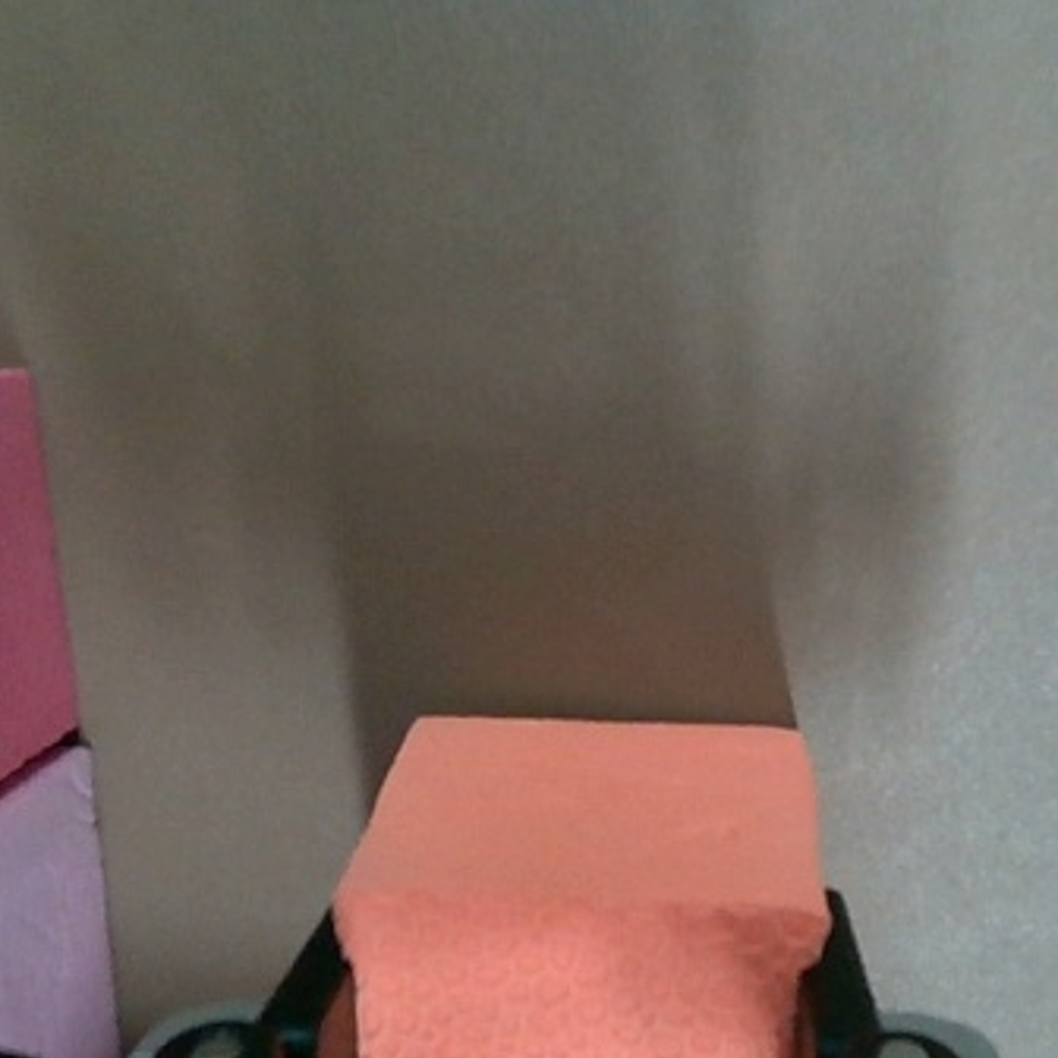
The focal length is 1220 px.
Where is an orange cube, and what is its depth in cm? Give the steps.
Location: (571, 1006)
Endpoints: (356, 993), (797, 1006)
Apparent span = sqrt((797 - 356)^2 + (1006 - 993)^2) = 441 px
Physical span: about 4.9 cm
Depth = focal length * physical span / apparent span = 1220 * 4.9 / 441 = 13.6 cm
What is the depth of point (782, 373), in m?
0.18
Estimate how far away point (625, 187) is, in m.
0.17
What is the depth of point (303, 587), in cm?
19.2
